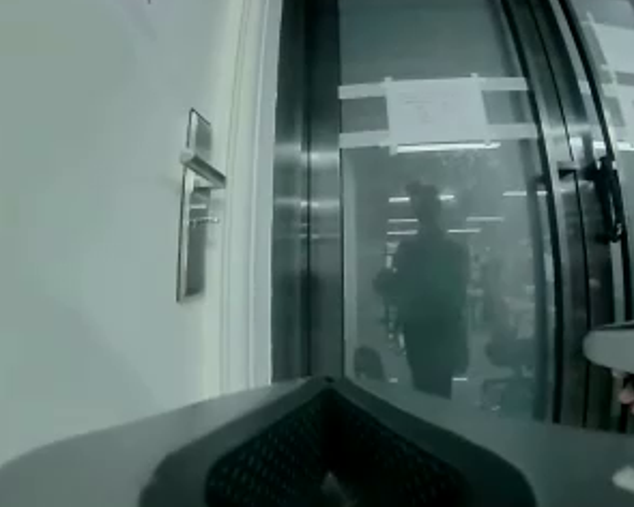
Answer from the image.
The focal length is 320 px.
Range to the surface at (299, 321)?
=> About 94.1 centimetres.
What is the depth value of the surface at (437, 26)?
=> About 94.2 centimetres.
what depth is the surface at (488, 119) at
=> About 89.9 centimetres.
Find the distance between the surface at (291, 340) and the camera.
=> About 91.8 centimetres.
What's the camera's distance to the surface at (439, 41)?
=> About 93.8 centimetres.
